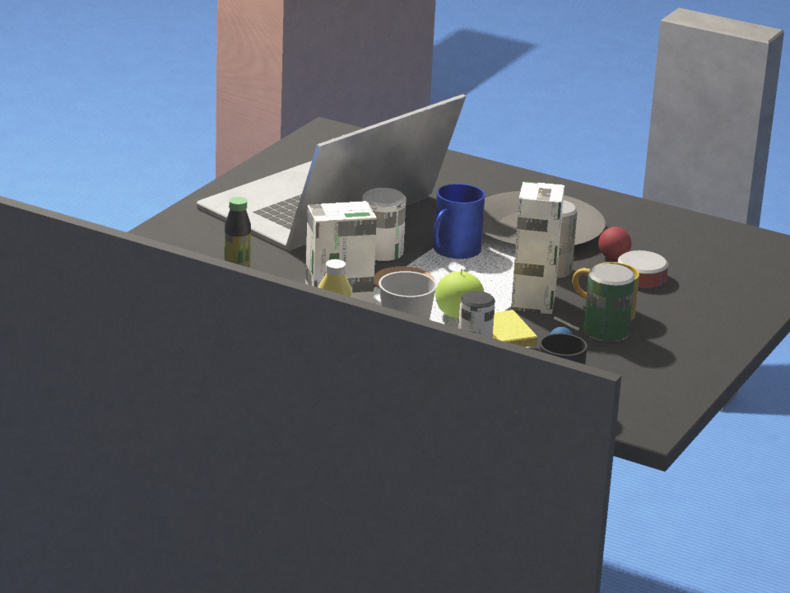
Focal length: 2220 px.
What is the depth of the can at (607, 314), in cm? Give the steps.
Real size ≈ 12.8 cm
Opposite edges: (605, 343), (613, 263)
Size in the image = √((613 − 605)² + (343 − 263)²) = 80 px
Depth = focal length × real size / size in the image = 2220 × 12.8 / 80 = 355.2 cm
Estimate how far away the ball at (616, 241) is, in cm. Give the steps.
Real size ≈ 5.5 cm
Opposite edges: (601, 251), (628, 234)
Size in the image = √((628 − 601)² + (251 − 234)²) = 32 px
Depth = focal length × real size / size in the image = 2220 × 5.5 / 32 = 381.6 cm
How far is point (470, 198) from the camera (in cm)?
384.2
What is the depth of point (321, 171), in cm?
371.9
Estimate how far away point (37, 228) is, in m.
3.324
